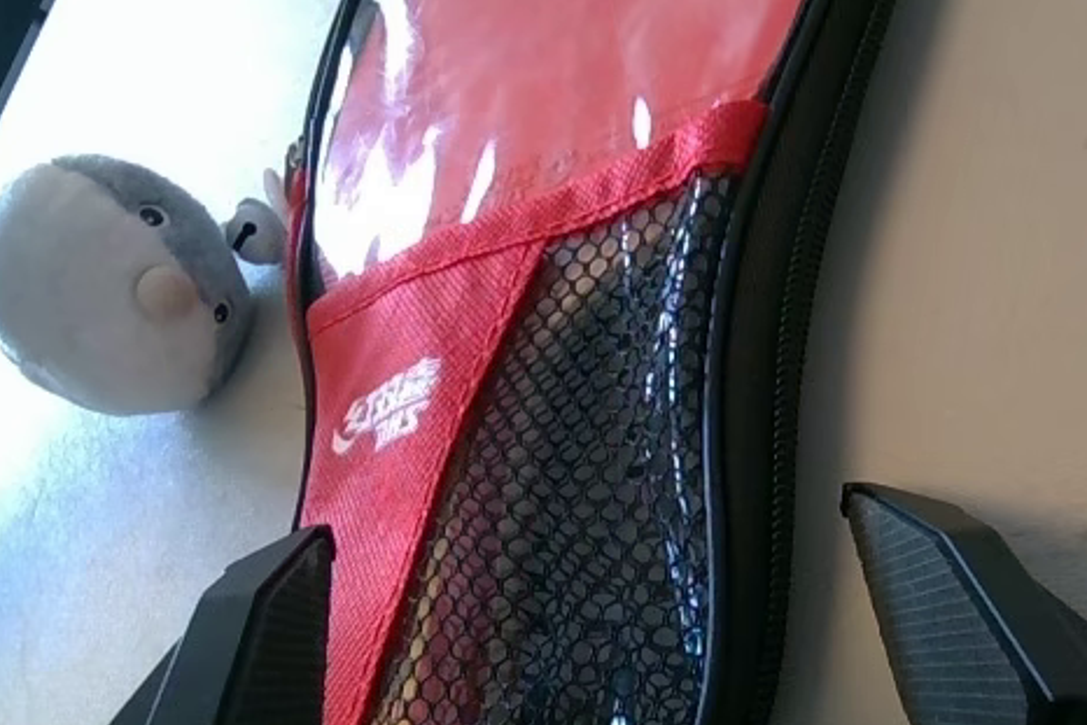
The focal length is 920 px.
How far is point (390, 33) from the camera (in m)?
0.231
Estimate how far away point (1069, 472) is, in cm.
12.5
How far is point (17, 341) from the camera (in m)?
0.248
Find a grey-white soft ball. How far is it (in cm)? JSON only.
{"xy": [115, 280], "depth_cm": 24.9}
